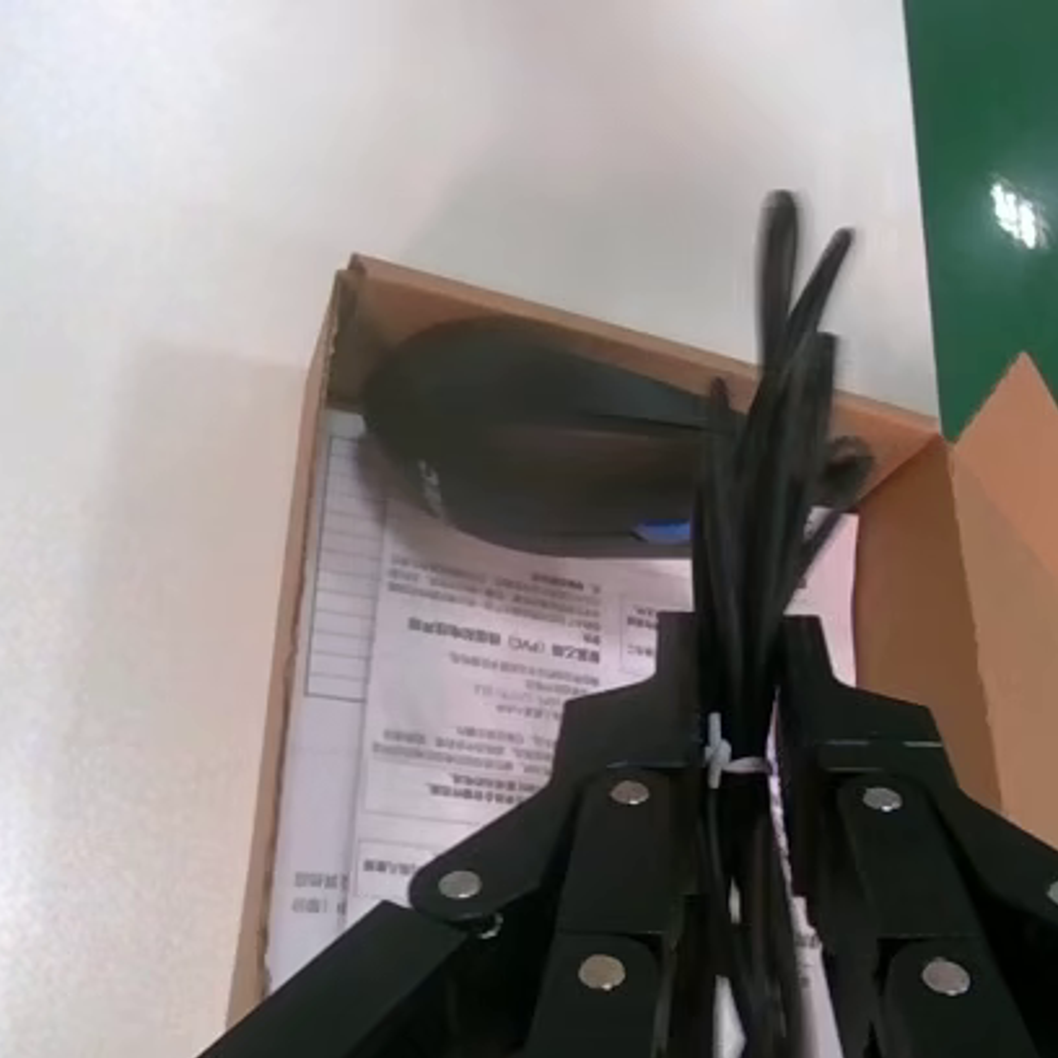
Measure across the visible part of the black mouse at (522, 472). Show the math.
True size ~ 5.0 cm
Opposite edges: (505, 546), (553, 338)
Size in the image = sqrt((553 - 505)**2 + (546 - 338)**2) = 213 px
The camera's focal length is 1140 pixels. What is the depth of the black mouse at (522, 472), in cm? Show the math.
Distance = focal length * true size / size in the image = 1140 * 5.0 / 213 = 26.8 cm
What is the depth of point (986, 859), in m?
0.10
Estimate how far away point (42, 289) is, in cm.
28.3
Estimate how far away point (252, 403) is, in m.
0.29
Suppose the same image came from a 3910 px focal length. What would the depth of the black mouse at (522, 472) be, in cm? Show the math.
Distance = focal length * true size / size in the image = 3910 * 5.0 / 213 = 91.8 cm
